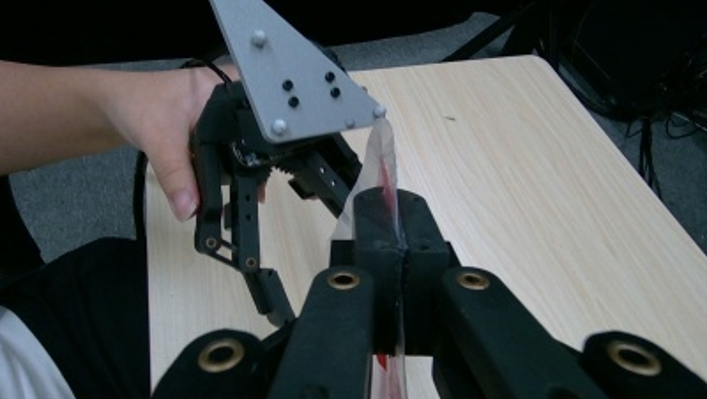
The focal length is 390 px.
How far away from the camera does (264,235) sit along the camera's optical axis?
38.9 cm

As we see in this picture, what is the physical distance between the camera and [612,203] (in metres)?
0.468

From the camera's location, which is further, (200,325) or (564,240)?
(564,240)

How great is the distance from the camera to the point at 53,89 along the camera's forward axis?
0.810 feet

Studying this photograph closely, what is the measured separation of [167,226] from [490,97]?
445 mm

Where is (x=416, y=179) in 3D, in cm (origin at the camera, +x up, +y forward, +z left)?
(2.4, 45.1, -7.4)

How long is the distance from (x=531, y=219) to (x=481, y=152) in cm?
10.3

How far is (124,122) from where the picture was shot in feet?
0.745

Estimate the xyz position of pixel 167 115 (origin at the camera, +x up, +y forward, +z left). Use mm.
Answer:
(47, 213, 104)

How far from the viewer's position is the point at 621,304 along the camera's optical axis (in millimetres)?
398

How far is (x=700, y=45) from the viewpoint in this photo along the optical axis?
1.303 meters

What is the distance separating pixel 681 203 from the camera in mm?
1323

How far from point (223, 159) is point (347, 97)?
73 millimetres

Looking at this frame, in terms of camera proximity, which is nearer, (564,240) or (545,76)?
(564,240)

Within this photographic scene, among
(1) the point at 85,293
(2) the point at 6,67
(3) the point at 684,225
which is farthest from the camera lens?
(3) the point at 684,225

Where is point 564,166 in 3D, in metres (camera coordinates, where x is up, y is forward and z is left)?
(0.042, 0.490, -0.271)

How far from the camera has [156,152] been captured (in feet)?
0.677

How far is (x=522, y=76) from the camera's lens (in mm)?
574

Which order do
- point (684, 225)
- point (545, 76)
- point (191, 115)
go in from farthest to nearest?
point (684, 225) > point (545, 76) > point (191, 115)

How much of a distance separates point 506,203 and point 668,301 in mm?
193

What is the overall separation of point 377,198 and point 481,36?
1466 mm

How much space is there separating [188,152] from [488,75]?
1.598ft

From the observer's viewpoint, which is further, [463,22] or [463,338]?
[463,22]
